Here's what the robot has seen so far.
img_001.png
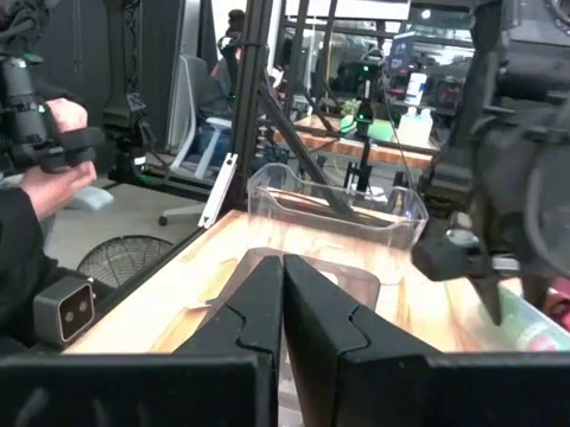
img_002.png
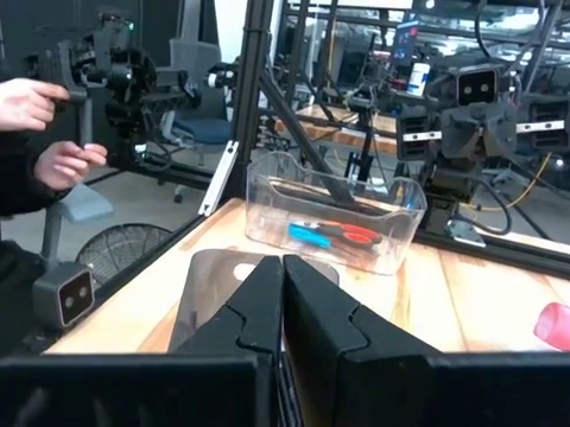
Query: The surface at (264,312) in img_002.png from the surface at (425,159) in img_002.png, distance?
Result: about 508 mm
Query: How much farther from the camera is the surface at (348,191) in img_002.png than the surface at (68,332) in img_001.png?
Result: 279 mm
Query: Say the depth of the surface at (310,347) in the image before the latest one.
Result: about 77 mm
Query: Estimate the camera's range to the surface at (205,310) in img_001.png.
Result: about 432 mm
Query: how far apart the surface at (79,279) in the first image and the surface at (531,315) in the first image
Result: about 433 mm
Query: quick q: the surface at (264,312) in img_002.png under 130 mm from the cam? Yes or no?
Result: yes
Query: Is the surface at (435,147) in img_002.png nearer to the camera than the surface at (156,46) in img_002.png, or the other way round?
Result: the surface at (435,147) in img_002.png
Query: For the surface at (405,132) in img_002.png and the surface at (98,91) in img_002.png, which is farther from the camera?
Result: the surface at (98,91) in img_002.png
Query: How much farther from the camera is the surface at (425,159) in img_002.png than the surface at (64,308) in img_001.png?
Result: 211 mm
